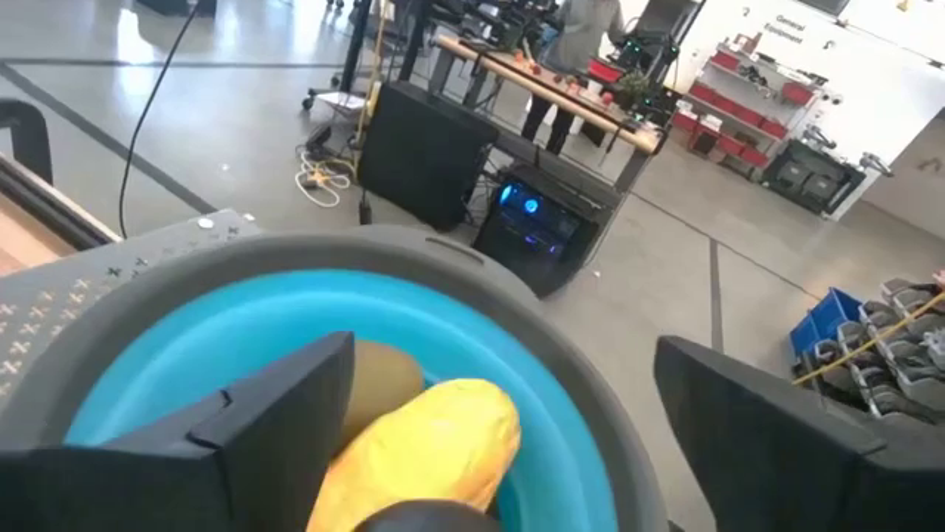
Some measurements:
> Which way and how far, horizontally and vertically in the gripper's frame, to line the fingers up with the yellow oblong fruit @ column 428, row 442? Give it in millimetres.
24 mm left / 56 mm down
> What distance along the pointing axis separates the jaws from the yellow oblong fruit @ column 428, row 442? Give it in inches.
Approximately 1.3 in
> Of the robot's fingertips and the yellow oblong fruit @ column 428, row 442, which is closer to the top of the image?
The robot's fingertips
